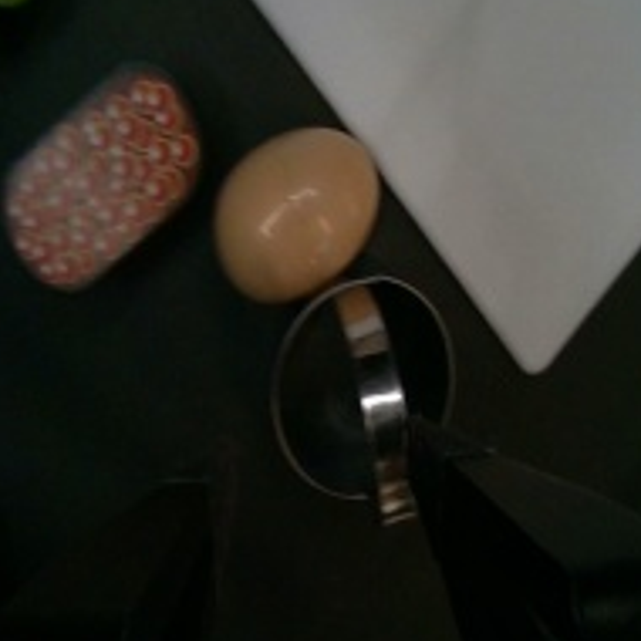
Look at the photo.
Question: Depth estimate for the white cutting board located at (538,102), please. I need it in cm. Leave out the unit.
Answer: 20.3

